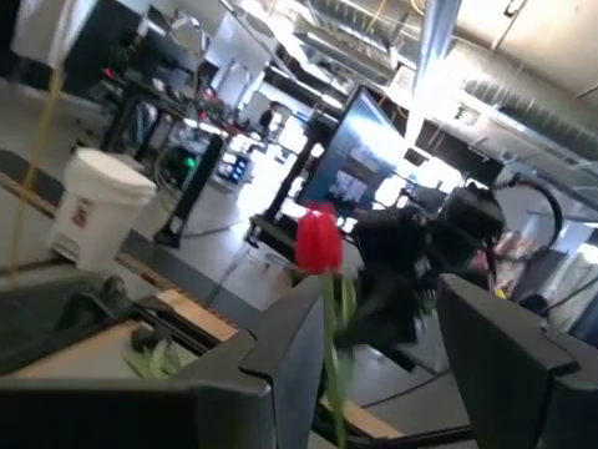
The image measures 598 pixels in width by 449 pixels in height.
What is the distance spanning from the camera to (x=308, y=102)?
5.54 m

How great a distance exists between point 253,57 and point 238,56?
19.1 cm

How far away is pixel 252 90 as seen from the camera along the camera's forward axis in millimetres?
5411

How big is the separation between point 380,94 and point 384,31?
1.13 m

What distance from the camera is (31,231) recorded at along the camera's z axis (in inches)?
102.03

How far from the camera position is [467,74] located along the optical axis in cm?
396.2

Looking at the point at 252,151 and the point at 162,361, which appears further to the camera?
the point at 252,151

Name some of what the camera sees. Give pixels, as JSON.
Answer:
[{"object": "red tulip", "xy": [319, 240]}]

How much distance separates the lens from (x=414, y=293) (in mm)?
319

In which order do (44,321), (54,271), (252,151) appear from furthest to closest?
(252,151), (54,271), (44,321)

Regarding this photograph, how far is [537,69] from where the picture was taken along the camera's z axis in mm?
3750

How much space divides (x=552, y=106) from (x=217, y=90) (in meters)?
3.91

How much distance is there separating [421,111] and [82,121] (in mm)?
4190

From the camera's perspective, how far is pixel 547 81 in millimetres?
3771

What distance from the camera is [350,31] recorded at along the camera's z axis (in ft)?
14.46

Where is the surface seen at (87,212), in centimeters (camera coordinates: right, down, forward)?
(-117.2, -6.5, 238.2)

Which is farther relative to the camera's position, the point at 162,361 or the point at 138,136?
the point at 138,136

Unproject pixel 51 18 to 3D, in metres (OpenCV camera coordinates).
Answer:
(-2.851, -2.394, 4.993)
